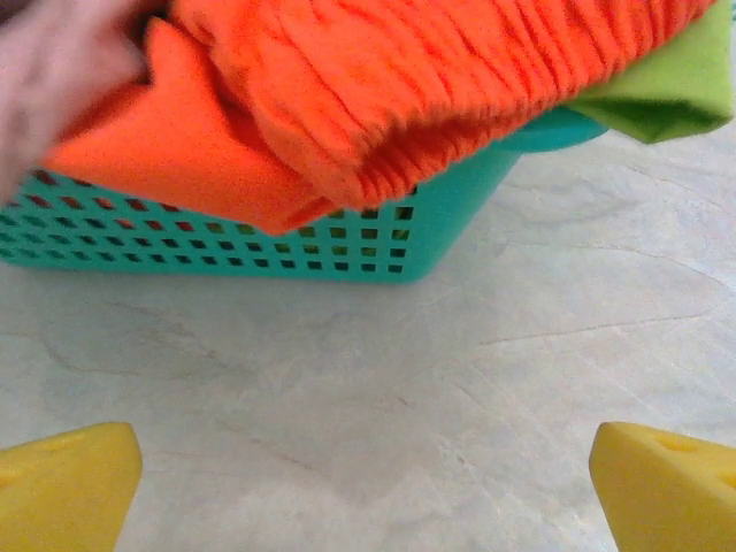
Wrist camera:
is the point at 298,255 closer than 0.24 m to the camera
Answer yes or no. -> Yes.
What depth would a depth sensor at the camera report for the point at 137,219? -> Its depth is about 0.147 m.
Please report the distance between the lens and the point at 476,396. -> The camera is 0.167 m from the point at 476,396.
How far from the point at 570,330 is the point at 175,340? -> About 0.160 m apart.
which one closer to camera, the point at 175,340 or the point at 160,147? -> The point at 160,147.
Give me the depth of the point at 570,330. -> The point at 570,330 sits about 0.184 m away.
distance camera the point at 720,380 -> The point at 720,380 sits about 0.171 m away.
